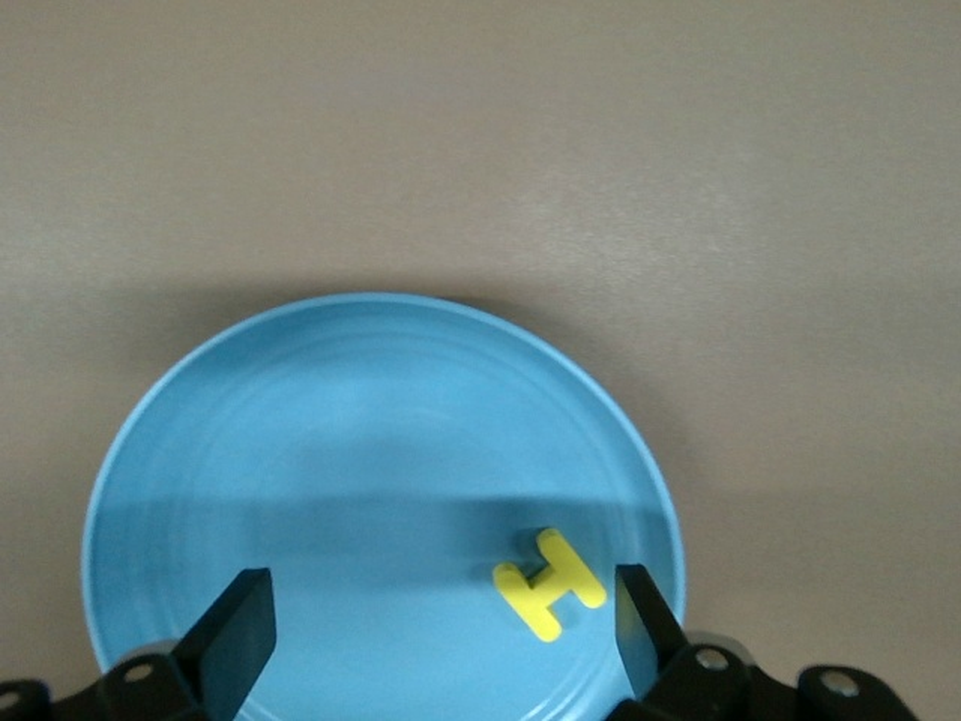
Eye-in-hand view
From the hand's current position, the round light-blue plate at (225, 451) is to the left.
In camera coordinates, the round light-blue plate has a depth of 20 centimetres.
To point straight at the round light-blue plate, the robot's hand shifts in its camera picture up.
